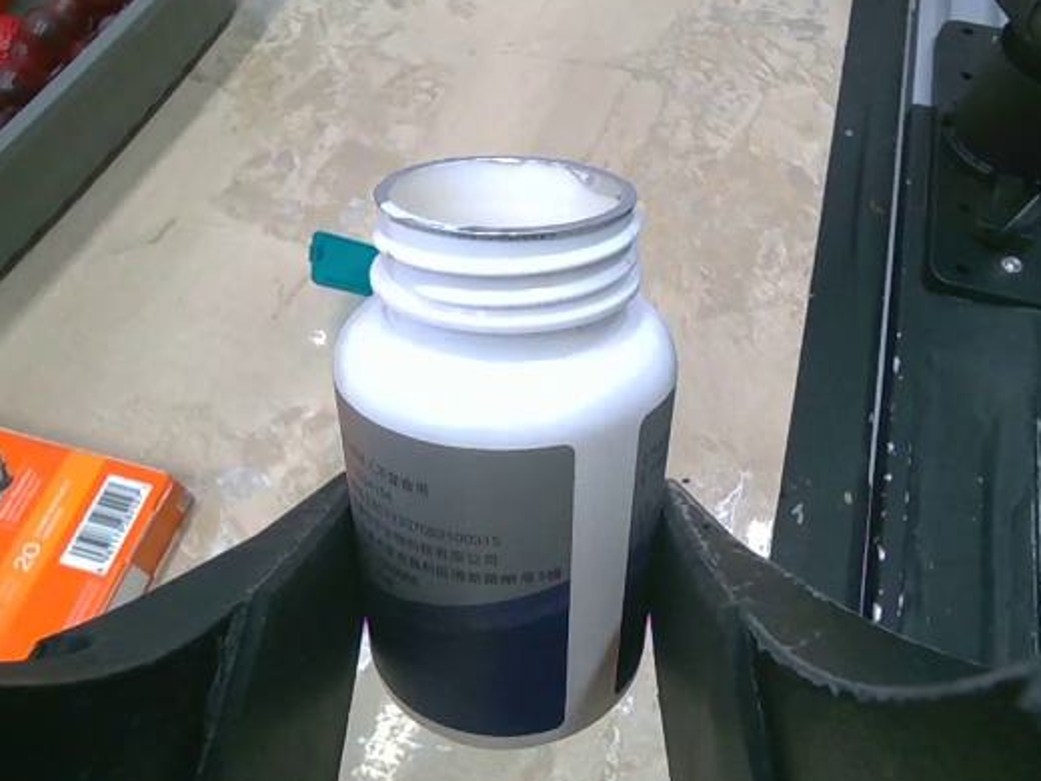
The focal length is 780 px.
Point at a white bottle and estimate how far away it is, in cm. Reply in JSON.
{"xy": [507, 365], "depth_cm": 9.9}
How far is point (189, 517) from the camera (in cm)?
31.0
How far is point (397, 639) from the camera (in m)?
0.119
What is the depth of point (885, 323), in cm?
36.9
